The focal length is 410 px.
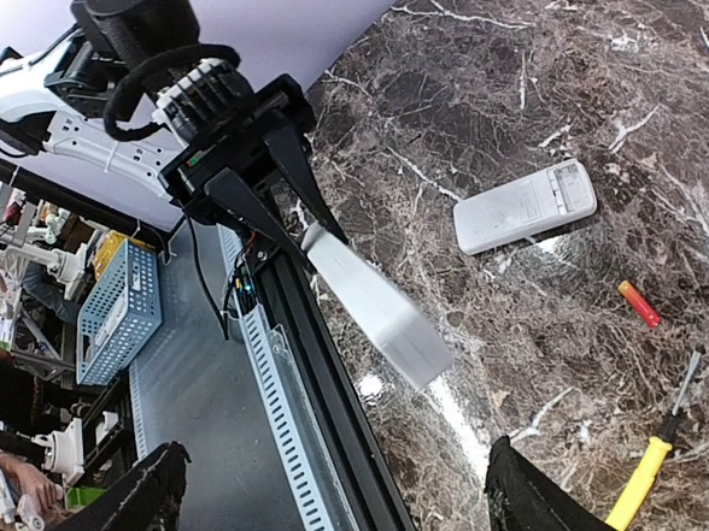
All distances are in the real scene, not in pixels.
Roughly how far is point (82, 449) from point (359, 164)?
2.984ft

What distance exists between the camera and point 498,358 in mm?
332

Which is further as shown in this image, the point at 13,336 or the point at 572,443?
the point at 13,336

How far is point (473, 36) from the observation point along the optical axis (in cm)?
46.8

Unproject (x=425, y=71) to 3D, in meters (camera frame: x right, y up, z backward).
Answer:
(0.095, 0.256, -0.501)

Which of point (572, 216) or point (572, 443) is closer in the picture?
point (572, 443)

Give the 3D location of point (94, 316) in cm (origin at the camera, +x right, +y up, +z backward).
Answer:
(-61.4, -12.2, -84.1)

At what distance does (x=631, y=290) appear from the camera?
26.9 centimetres

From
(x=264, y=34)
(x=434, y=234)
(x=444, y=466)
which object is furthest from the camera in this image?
(x=264, y=34)

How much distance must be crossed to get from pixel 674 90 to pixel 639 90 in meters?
0.036

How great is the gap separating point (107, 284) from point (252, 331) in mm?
498

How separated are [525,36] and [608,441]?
43.5 cm

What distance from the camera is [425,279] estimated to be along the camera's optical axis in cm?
40.4

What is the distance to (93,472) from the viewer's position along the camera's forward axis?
2.448ft

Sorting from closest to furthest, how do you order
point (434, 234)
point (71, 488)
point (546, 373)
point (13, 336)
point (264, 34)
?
1. point (546, 373)
2. point (434, 234)
3. point (264, 34)
4. point (71, 488)
5. point (13, 336)

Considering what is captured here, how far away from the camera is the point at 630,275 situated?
0.922 ft

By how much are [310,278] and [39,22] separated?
591mm

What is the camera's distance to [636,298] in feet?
0.868

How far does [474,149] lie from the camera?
1.365ft

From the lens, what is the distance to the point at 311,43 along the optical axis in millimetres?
654

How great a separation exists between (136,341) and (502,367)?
2.219 feet

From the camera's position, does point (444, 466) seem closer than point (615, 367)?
No

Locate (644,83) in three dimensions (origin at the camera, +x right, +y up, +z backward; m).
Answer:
(0.284, 0.174, -0.307)
